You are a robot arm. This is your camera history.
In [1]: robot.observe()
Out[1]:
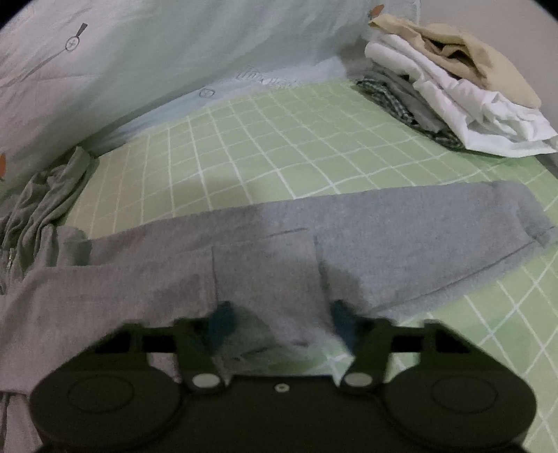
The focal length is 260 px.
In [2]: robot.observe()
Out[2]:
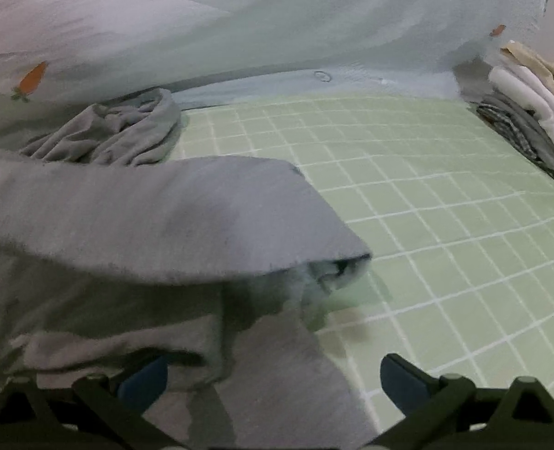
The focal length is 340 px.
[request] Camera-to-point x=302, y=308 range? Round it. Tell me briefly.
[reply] Around 20 centimetres.
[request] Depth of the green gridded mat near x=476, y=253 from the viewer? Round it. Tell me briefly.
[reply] Approximately 25 centimetres.
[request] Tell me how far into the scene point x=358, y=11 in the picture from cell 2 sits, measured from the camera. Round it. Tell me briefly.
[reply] 44 centimetres or so.
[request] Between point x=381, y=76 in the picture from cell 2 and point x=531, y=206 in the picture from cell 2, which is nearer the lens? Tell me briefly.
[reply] It looks like point x=531, y=206 in the picture from cell 2 is nearer.
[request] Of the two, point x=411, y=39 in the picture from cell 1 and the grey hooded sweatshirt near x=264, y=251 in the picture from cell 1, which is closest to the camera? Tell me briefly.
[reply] the grey hooded sweatshirt near x=264, y=251 in the picture from cell 1
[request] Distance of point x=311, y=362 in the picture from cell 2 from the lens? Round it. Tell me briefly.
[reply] Its depth is about 17 centimetres.
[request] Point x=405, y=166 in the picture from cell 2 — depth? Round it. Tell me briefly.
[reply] Roughly 35 centimetres from the viewpoint.
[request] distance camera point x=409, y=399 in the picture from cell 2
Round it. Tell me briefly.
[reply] Looks like 9 centimetres.
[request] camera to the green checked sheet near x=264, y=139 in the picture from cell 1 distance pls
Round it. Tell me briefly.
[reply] Roughly 31 centimetres.
